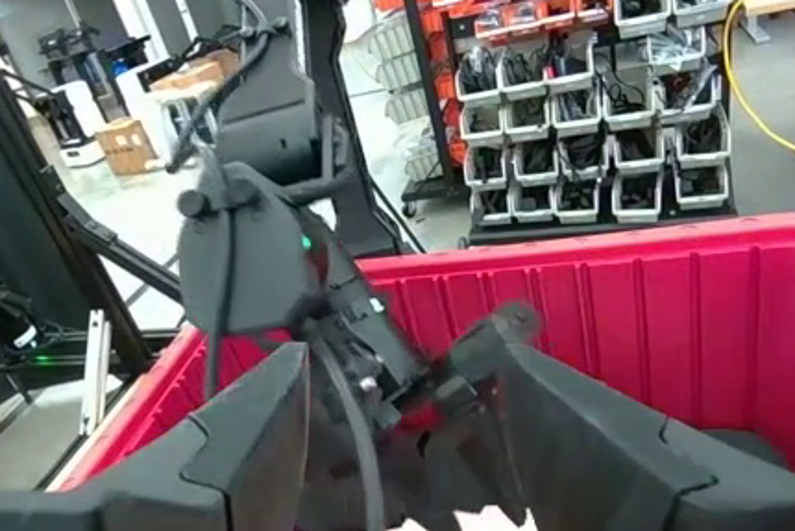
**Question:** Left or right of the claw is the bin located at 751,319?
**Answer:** Measured against the claw, the bin located at 751,319 lies right.

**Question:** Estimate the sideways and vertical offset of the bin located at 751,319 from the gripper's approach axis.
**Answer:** The in-plane displacement from the gripper axis to the bin located at 751,319 amounts to 23.8 cm to the right and 10.4 cm down.

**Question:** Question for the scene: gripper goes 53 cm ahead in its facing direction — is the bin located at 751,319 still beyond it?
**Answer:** No

